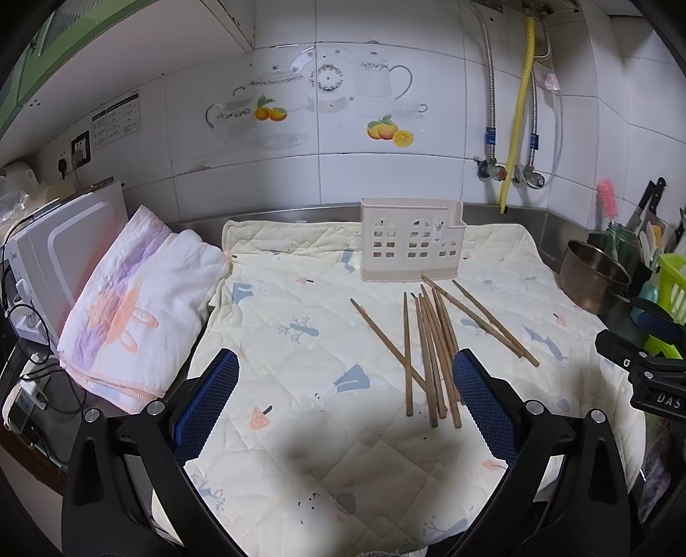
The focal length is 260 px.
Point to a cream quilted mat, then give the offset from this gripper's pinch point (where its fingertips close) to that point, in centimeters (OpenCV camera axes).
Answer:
(300, 386), offset (-5.2, 9.3, 15.6)

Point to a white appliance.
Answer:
(56, 256)

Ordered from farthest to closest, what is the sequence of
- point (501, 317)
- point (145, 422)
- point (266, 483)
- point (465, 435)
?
point (501, 317) → point (465, 435) → point (266, 483) → point (145, 422)

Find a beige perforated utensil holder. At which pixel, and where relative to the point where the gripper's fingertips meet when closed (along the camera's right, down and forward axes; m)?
(412,246), offset (0.117, -0.088, 0.321)

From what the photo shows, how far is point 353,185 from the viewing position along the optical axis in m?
0.54

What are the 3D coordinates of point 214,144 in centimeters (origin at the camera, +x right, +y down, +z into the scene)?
(-27.2, -27.5, 45.1)

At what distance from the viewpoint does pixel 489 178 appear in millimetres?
554

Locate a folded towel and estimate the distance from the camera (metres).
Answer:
(129, 308), 0.290 metres

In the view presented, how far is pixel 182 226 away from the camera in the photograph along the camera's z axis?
1.668 feet

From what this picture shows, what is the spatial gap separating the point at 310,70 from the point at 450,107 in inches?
12.13

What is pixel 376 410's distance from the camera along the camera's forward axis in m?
0.26

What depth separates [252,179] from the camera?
50.2cm

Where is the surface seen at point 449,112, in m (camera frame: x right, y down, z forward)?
(0.230, -0.364, 0.468)

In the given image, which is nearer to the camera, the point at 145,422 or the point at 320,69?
the point at 145,422

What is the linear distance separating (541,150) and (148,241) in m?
0.97

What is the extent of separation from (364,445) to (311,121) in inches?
21.17

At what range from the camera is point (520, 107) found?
1.334 feet

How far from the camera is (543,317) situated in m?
0.36

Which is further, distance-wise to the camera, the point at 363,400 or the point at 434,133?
the point at 434,133

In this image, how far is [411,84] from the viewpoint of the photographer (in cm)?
43.4

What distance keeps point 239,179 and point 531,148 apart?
695 millimetres
